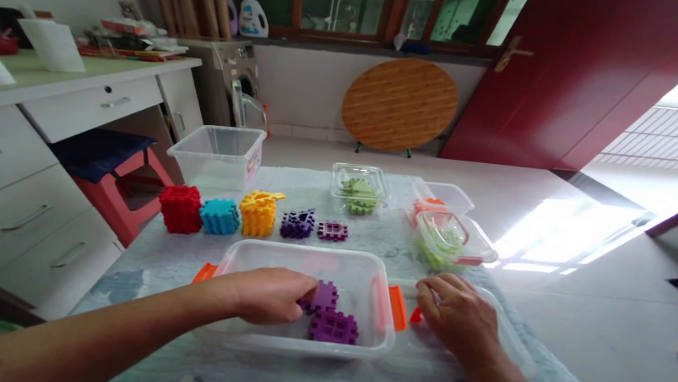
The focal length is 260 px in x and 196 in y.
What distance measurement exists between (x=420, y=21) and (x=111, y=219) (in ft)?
10.568

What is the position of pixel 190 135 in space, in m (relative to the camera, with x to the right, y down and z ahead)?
(-0.346, -0.169, 0.582)

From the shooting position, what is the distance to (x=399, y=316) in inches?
11.49

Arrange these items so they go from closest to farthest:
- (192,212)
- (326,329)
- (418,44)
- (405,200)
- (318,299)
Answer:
(326,329) → (318,299) → (192,212) → (405,200) → (418,44)

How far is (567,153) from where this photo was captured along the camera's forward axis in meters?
2.525

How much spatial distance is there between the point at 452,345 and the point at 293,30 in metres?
2.273

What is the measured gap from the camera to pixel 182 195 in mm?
400

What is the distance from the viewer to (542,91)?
193.0cm

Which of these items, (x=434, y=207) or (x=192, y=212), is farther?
(x=434, y=207)

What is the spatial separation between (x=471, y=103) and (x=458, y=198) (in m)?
1.824

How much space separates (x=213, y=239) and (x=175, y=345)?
0.200 m

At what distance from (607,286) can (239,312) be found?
75.92 inches

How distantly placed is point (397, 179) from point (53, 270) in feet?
3.241

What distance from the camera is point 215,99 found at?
4.230 ft

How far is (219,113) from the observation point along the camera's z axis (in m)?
1.348

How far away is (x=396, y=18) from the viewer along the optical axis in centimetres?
172.0

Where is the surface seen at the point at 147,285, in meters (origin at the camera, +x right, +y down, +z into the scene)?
(-0.270, 0.177, 0.344)

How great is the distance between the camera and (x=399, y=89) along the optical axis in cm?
183.4

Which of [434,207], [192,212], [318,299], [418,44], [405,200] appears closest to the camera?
[318,299]

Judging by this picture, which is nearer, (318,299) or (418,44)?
(318,299)

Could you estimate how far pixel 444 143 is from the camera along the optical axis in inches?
90.25

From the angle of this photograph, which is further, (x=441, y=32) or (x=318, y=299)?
(x=441, y=32)

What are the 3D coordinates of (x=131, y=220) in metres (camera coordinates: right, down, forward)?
(-0.757, 0.144, 0.892)
